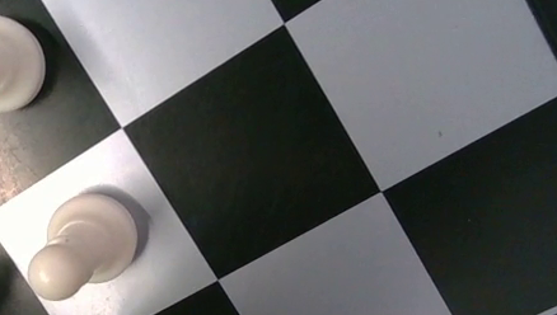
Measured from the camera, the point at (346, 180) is 9 centimetres away.
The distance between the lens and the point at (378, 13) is 9 centimetres.
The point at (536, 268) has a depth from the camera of 10 centimetres.
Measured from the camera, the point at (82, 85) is 9 centimetres away.
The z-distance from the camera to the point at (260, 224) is 9 centimetres.
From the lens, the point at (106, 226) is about 9 centimetres away.
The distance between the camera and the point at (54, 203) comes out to 9 centimetres.
